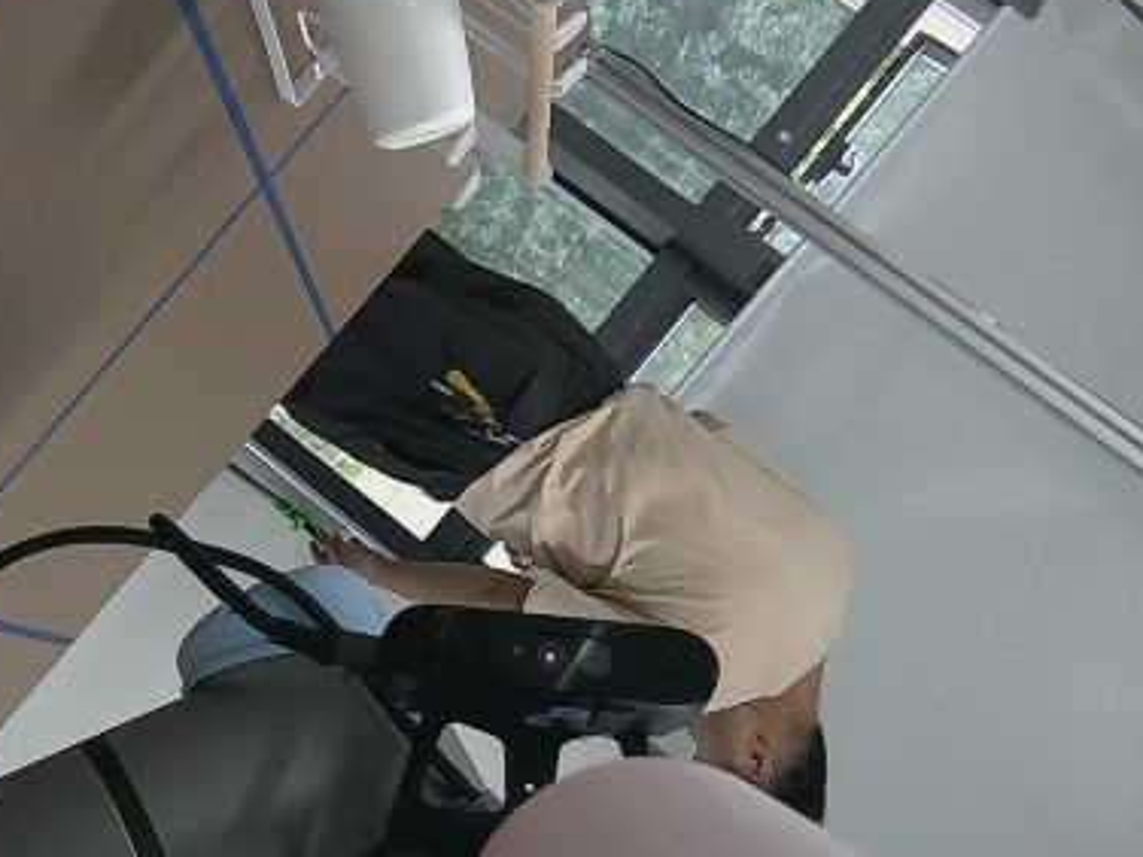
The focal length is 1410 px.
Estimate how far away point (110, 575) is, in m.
1.323
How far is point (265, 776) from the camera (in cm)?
49.2
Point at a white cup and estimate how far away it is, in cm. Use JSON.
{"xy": [387, 19], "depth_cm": 71.7}
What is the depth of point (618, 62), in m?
1.415
